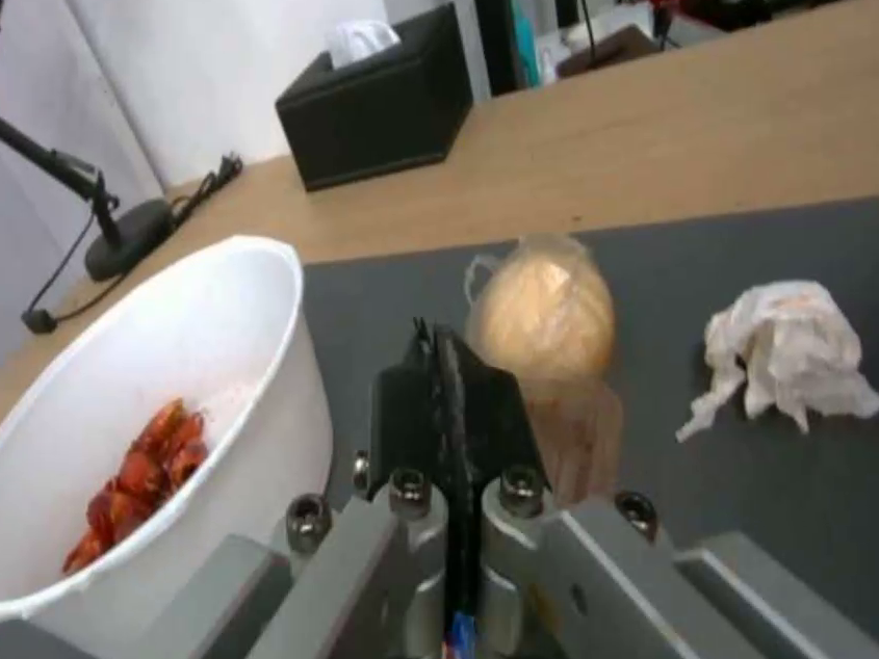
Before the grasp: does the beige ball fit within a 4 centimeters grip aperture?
no
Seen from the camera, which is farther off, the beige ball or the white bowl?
white bowl
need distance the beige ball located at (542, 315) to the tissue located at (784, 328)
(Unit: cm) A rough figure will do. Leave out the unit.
11
